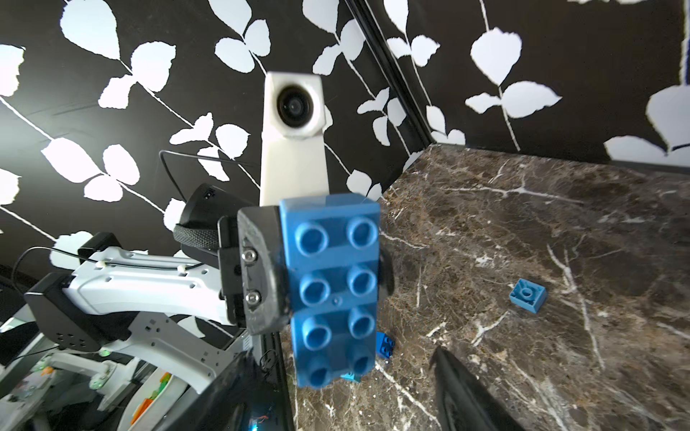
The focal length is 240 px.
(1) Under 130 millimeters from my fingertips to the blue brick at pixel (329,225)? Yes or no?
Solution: yes
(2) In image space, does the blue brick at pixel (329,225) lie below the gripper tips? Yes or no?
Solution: no
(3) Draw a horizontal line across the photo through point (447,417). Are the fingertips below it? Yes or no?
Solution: no
